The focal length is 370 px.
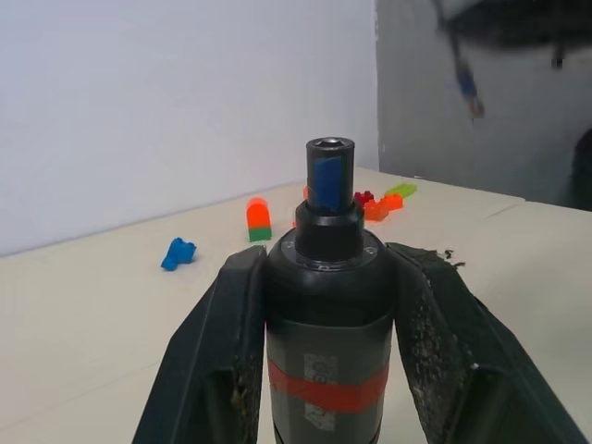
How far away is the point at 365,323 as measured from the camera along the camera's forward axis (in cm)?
8.0

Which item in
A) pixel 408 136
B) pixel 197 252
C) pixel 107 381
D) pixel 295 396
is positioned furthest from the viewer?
pixel 408 136

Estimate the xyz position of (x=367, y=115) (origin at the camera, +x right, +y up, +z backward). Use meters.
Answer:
(0.165, 0.256, -0.844)

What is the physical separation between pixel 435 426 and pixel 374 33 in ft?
2.873

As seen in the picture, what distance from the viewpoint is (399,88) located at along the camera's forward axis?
0.790 meters

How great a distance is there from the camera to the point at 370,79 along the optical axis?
0.822m

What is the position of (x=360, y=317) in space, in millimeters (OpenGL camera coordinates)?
(14, -20, -79)

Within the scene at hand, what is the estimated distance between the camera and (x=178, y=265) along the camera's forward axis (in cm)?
45.6

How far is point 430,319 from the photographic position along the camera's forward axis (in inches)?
2.67

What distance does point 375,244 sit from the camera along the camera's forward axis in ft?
0.294

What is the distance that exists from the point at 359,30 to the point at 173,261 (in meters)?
0.633

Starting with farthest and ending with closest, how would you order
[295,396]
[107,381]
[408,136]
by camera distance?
[408,136] > [107,381] > [295,396]

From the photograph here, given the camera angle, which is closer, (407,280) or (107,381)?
(407,280)

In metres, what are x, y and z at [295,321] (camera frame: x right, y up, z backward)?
(0.000, -0.021, -0.081)

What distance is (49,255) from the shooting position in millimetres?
523

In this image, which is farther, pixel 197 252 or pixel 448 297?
pixel 197 252

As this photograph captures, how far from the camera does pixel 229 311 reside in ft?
0.222

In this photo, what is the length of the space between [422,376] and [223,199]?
2.155 ft

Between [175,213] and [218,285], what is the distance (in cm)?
62.0

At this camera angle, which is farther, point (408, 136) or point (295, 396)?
point (408, 136)

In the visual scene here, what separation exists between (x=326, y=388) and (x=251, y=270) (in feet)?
0.109

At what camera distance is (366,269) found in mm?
82
